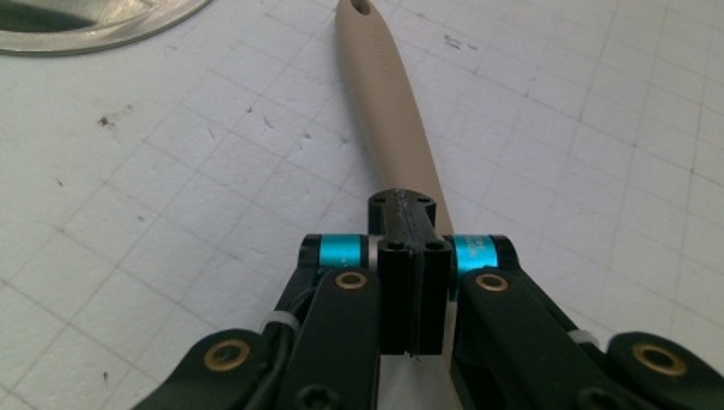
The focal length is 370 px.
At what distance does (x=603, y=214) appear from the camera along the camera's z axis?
0.138m

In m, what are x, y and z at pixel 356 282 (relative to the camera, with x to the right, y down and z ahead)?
(-0.001, 0.014, 0.069)

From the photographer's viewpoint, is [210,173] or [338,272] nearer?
[338,272]

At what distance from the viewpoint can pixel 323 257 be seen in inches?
3.11

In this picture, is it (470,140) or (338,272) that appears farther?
(470,140)

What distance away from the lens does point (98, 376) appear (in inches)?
4.05

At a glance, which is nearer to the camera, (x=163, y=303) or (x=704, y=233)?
(x=163, y=303)

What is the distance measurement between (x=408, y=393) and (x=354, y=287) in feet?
0.193

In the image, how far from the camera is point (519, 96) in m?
0.159

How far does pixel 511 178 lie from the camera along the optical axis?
0.141 metres

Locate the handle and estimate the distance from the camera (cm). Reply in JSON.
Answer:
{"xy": [381, 94], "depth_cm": 12.8}

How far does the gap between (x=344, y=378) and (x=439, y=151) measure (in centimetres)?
11.0

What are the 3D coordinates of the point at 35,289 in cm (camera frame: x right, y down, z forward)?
(-9.9, 2.6, 11.1)

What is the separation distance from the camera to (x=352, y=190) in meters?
0.134

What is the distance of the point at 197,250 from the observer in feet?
0.394

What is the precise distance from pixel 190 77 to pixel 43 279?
8.7 centimetres

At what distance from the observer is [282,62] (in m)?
0.156

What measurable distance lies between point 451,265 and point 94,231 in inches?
4.51
